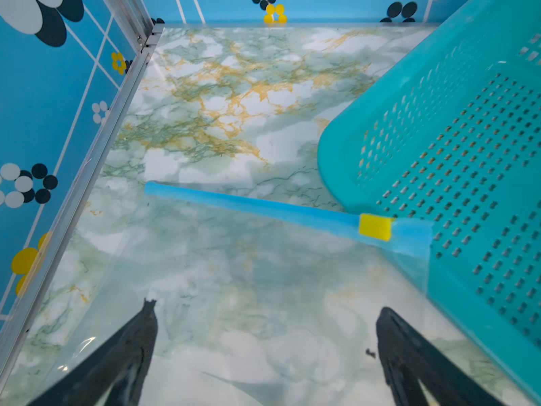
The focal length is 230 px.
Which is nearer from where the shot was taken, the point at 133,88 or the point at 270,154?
the point at 270,154

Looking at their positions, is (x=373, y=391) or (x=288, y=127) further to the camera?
(x=288, y=127)

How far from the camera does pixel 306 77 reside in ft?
0.976

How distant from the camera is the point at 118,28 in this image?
324 millimetres

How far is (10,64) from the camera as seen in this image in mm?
214

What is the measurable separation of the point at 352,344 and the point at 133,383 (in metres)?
0.166

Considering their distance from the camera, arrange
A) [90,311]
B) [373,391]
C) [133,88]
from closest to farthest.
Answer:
[373,391]
[90,311]
[133,88]

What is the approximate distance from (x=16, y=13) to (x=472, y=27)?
0.432m

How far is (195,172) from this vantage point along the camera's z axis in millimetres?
257

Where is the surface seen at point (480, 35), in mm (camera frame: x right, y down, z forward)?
(193, -146, 208)

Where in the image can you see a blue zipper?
(243, 205)

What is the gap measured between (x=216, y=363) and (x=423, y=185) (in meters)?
0.250

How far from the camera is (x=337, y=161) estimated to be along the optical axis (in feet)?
0.488

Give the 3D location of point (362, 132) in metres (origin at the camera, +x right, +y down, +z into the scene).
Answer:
(0.066, -0.048, 0.164)

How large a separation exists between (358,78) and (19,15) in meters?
0.382

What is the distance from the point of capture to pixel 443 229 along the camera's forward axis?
0.220 meters

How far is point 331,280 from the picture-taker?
0.210m

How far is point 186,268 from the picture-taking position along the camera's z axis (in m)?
0.221
